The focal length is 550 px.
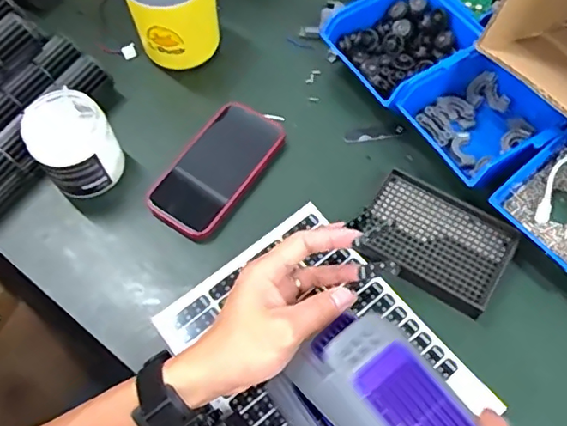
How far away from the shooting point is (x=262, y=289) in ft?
1.364

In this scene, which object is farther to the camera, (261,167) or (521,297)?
(261,167)

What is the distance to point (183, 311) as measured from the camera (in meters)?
0.503

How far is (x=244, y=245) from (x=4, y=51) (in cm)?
32.6

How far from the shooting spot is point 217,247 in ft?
1.739

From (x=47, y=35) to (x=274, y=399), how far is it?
48.0cm

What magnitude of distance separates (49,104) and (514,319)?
0.475m

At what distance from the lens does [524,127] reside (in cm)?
55.2

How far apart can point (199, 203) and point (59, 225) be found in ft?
0.463

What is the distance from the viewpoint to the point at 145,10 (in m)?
0.564

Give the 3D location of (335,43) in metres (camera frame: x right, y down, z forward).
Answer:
(0.057, -0.184, 0.600)

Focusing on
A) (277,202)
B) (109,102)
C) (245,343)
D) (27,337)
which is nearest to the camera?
(245,343)

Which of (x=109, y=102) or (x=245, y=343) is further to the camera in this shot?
(x=109, y=102)

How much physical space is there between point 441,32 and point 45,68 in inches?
17.03

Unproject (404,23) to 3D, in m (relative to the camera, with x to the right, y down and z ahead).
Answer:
(0.132, -0.206, 0.600)

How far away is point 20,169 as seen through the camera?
0.559 metres

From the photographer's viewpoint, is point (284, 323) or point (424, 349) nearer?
point (284, 323)

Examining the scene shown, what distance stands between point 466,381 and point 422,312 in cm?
6.7

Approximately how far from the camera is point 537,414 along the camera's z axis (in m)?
0.455

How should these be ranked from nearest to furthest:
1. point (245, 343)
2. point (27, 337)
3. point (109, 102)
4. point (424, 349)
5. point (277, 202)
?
point (245, 343)
point (424, 349)
point (277, 202)
point (109, 102)
point (27, 337)

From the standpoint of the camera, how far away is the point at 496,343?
1.572 feet

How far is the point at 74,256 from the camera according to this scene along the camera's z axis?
537mm

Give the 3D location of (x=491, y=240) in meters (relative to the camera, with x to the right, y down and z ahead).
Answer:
(0.192, 0.026, 0.510)
